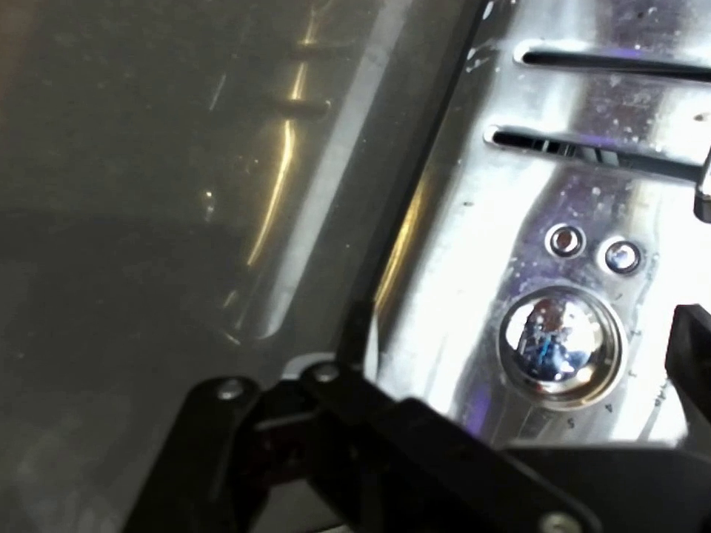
Input: How wide should I open the fingers to get around the shiny circular knob near x=561, y=337, in cm? Just the number.
Output: 3.9
Input: please estimate depth for the shiny circular knob near x=561, y=337
Answer in cm. Just the number.
Output: 17.6
